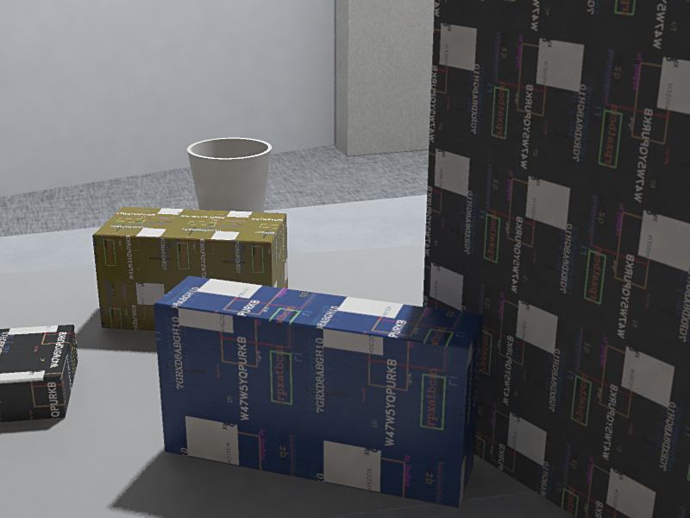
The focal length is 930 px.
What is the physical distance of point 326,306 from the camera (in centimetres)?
47.3

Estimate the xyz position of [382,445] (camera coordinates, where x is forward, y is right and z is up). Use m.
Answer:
(0.463, 0.019, -0.092)

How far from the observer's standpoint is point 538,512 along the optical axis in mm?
461

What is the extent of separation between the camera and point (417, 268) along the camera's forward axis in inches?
29.91

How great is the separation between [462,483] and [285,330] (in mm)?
117

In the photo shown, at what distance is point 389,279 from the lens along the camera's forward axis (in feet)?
2.419

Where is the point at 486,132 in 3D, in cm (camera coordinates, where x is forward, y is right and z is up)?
(44.6, 6.7, 6.0)

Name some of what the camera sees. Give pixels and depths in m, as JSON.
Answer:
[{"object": "cup", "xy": [230, 174], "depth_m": 0.783}, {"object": "box", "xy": [321, 386], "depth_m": 0.462}]

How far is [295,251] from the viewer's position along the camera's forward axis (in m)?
0.795

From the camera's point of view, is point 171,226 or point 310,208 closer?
point 171,226

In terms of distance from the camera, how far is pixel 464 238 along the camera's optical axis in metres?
0.475

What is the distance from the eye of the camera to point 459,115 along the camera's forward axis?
45.8 centimetres

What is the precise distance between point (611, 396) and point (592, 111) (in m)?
0.128

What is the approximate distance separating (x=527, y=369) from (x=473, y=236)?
71mm

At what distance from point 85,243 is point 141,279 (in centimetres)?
19.8

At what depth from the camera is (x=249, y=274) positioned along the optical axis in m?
0.624

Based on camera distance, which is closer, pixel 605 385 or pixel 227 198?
pixel 605 385

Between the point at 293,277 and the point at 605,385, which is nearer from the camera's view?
the point at 605,385
